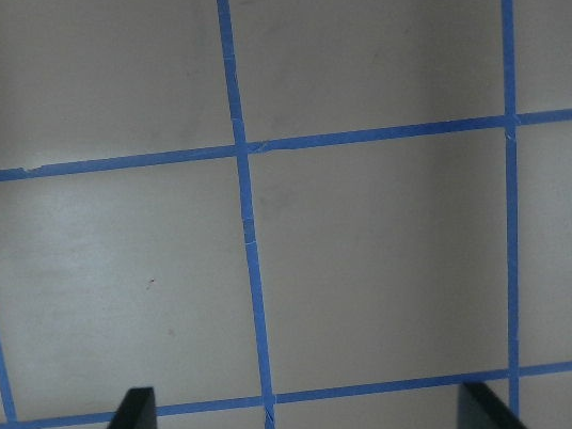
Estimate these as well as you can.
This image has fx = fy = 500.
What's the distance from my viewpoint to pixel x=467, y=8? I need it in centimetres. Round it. 43 centimeters
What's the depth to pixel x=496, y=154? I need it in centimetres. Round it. 46 centimeters
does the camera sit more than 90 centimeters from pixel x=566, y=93 no
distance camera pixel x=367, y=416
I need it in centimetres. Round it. 49 centimeters
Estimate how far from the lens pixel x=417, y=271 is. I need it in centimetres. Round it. 47 centimeters
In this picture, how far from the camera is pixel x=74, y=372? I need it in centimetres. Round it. 47 centimeters
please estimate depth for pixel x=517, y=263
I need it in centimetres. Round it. 47 centimeters
